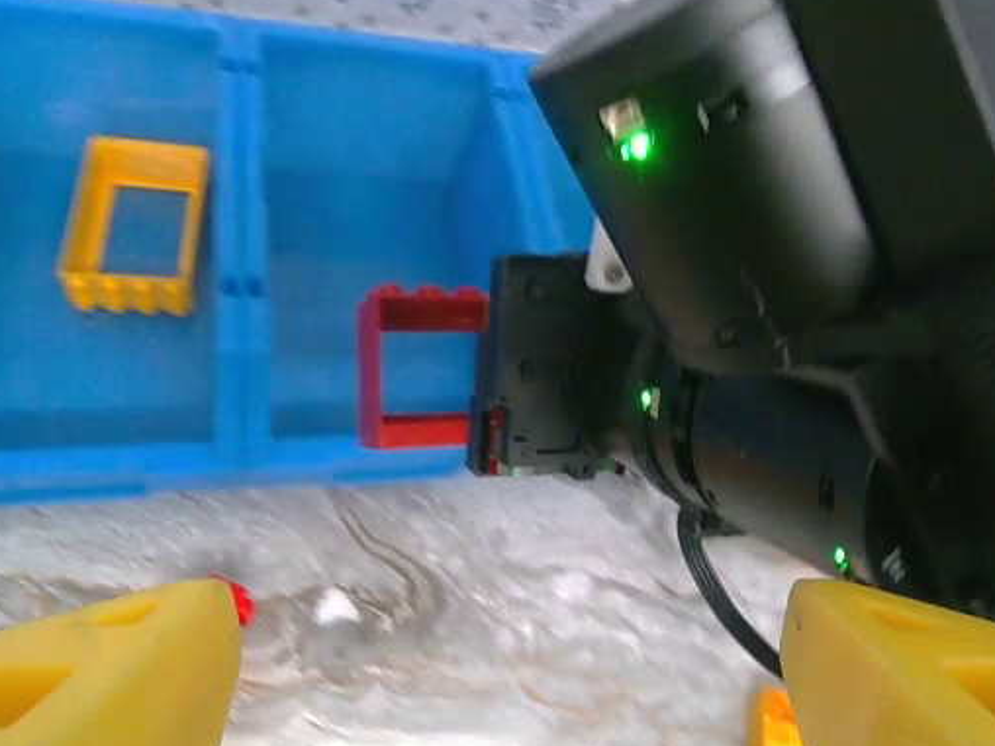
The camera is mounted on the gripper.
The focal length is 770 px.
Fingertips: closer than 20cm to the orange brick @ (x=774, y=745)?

Nope.

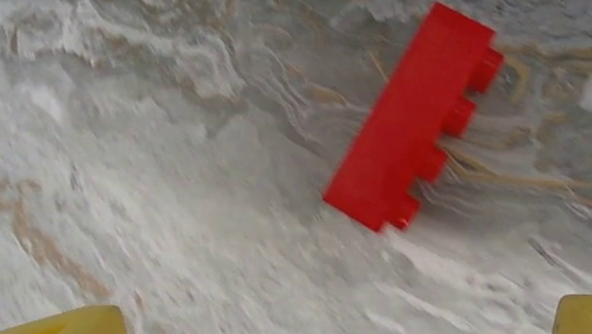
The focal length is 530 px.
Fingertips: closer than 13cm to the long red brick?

Yep.

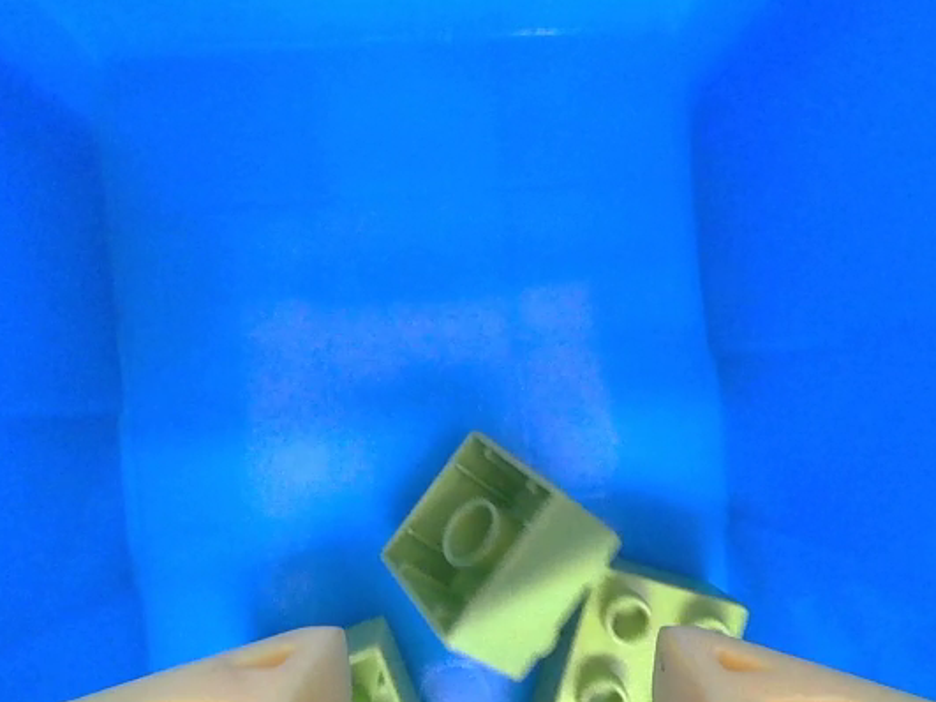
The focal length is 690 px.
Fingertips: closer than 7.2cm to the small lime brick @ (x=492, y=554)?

Yep.

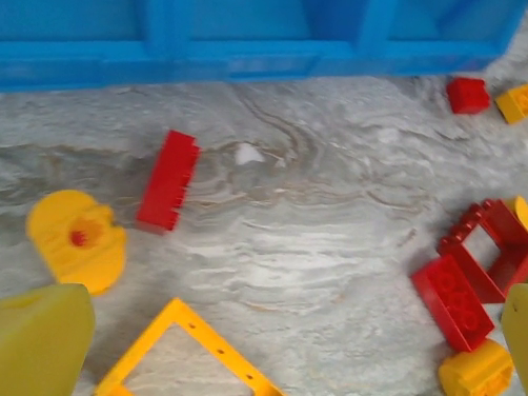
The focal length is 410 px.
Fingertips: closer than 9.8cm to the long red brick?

Nope.

